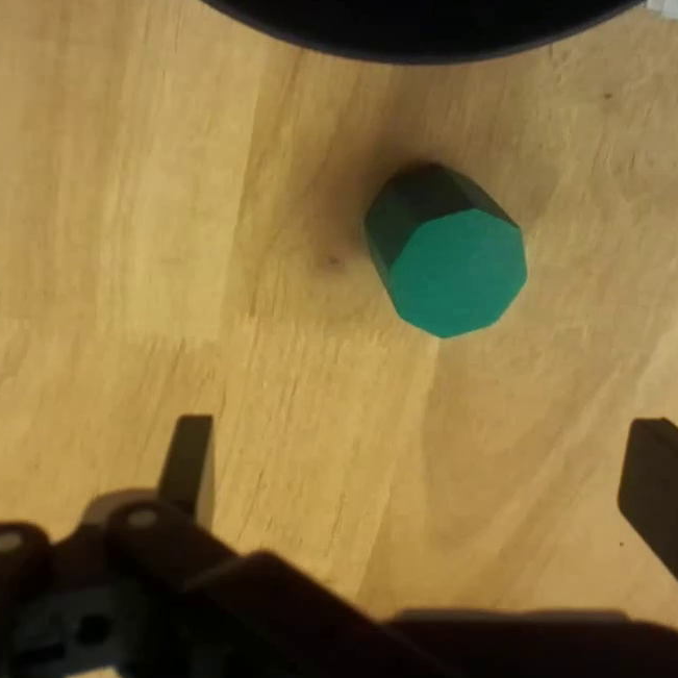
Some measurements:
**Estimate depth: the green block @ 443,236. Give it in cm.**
Roughly 20.2 centimetres

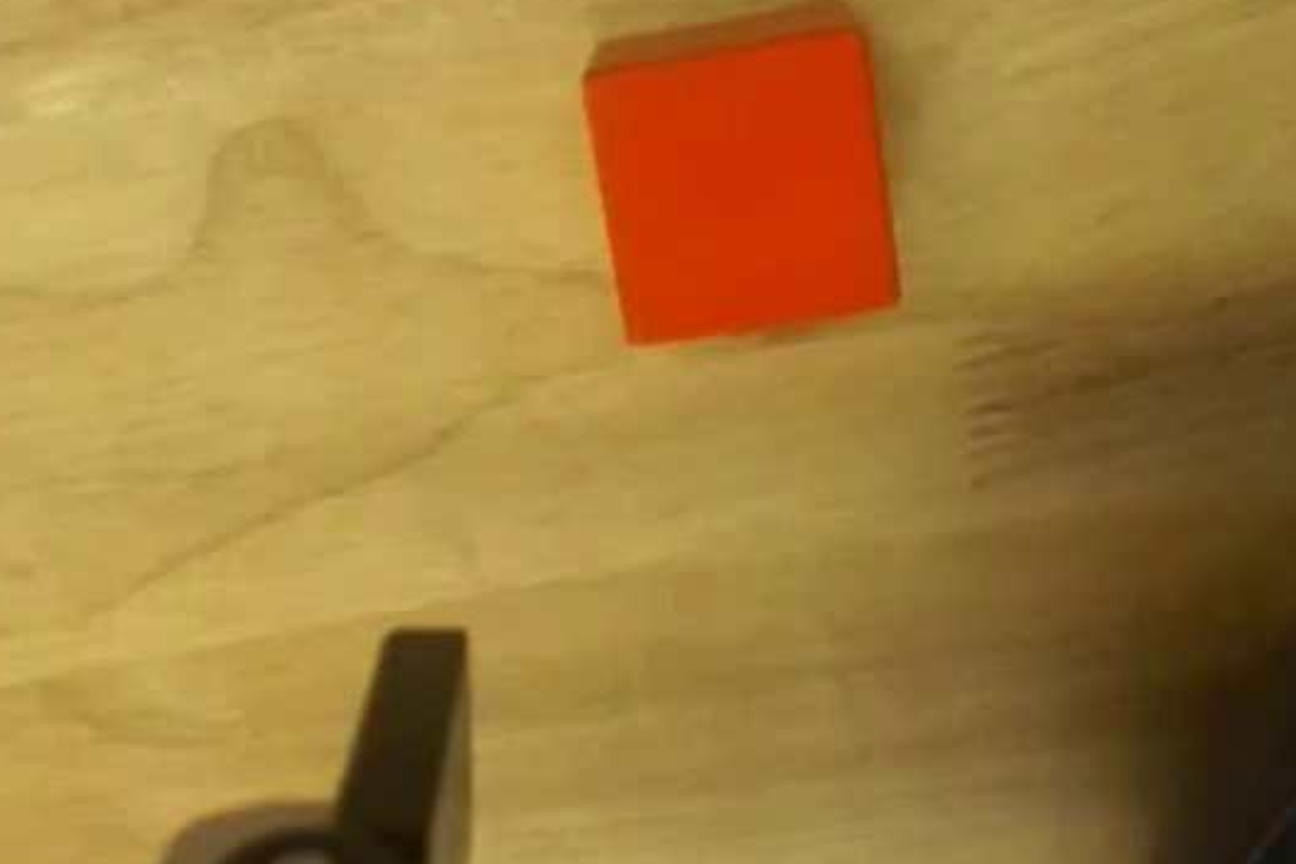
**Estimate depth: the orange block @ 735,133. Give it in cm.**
Roughly 20.3 centimetres

